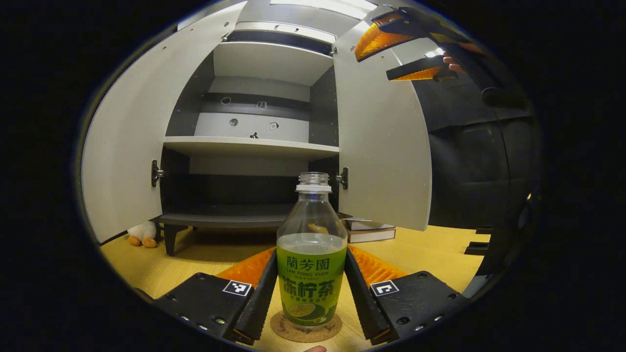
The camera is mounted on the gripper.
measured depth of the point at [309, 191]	11.9 cm.
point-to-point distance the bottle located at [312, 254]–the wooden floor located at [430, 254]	46.5 cm.
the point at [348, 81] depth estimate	38.1 cm.
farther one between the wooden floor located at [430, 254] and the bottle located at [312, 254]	The wooden floor.
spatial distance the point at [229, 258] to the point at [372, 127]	52.8 cm.
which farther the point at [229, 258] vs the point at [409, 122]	The point at [229, 258].
